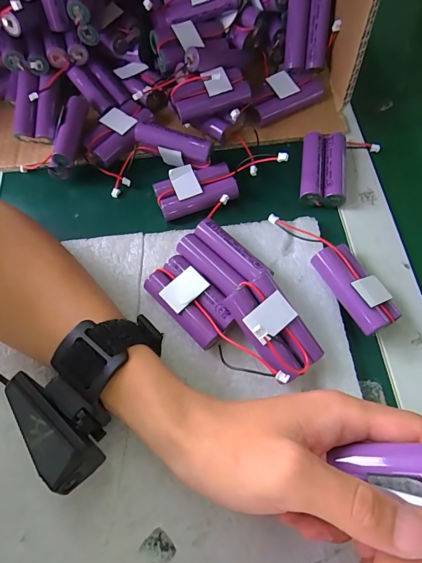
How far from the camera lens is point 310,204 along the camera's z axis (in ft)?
0.96

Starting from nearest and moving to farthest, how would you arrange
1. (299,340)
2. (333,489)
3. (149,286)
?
(333,489), (299,340), (149,286)

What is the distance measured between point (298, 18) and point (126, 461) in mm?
379

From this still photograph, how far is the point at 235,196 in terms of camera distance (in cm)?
30.2

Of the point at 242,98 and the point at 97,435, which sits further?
the point at 242,98

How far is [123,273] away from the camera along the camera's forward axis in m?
0.27

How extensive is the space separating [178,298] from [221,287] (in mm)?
30

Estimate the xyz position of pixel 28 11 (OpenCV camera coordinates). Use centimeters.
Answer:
(-15.7, -23.1, 30.2)

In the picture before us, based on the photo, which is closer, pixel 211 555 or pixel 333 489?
pixel 333 489

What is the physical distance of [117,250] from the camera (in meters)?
0.28

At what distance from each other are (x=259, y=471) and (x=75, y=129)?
32.3 cm

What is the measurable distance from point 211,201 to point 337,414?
0.645ft

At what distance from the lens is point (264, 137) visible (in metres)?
0.33

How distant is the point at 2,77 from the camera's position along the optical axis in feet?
1.15

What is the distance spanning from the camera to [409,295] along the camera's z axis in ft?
0.86

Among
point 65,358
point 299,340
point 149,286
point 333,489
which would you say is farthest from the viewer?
point 149,286

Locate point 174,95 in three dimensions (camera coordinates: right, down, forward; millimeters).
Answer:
(-31, -160, 302)

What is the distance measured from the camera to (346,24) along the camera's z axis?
29.0 cm

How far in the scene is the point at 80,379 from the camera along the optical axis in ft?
0.61

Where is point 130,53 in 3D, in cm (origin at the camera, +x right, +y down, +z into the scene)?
(-7.7, -21.8, 33.6)

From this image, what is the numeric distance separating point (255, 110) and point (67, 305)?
236 millimetres

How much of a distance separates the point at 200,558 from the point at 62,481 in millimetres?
89
